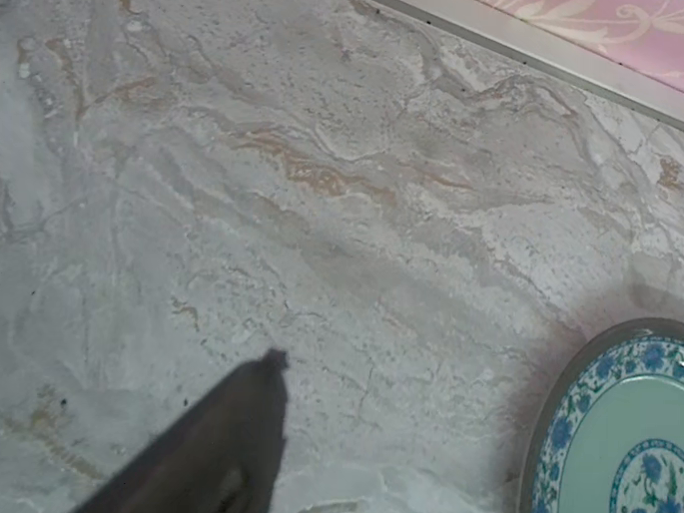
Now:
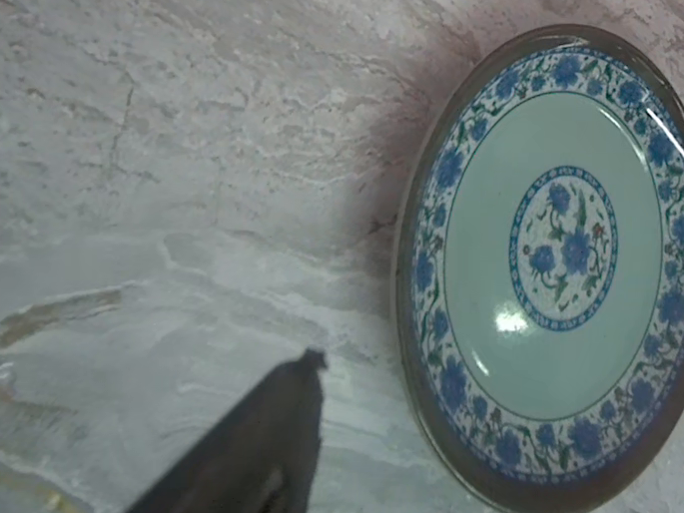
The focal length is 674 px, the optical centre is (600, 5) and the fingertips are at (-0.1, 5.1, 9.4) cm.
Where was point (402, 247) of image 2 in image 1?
[525, 493]
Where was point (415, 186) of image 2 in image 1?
[534, 444]
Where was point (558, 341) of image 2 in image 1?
out of view
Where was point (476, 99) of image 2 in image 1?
[580, 378]
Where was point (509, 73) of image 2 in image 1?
[606, 357]
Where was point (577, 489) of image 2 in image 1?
out of view
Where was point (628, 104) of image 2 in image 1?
out of view
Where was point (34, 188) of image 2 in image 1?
[320, 429]
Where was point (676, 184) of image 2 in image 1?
out of view
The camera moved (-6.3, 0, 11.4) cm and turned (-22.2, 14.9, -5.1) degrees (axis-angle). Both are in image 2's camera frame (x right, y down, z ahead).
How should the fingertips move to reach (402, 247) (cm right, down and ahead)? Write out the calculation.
In image 1: (525, 493)
Lens distortion: small, but non-square pixels can throw off triangulation
Depth by eye ~ 18.9 cm
Right of the camera ~ -5.6 cm
Down from the camera ~ 6.4 cm
From the fingertips = (right, down, depth) - fingertips = (-5.6, 6.4, 18.9) - (-0.1, 5.1, 9.4) = (-5.5, 1.3, 9.5) cm
Is that point where the fingertips would close? no
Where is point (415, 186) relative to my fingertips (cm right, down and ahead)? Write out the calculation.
In image 1: (534, 444)
Lens distortion: small
Corrected for the turn = (534, 444) rotated by (22.2, -14.9, 5.1) degrees = (346, 135)
Parallax in x = 346 - 415 = -69 px
Pixels from centre = 346 - 600 = -254 px
Depth = (focal length * move right - pixels from centre * move ahead) / parallax = (674 * (-6.3) - (-254) * 11.4) / (-69) = (-4246.2 - (-2895.6)) / (-69) = -1350.6 / (-69) = 19.6 cm
Right of the camera ~ -5.4 cm
Down from the camera ~ 4.9 cm
From the fingertips = (right, down, depth) - fingertips = (-5.4, 4.9, 19.6) - (-0.1, 5.1, 9.4) = (-5.3, -0.2, 10.2) cm
Is that point where the fingertips would close? no
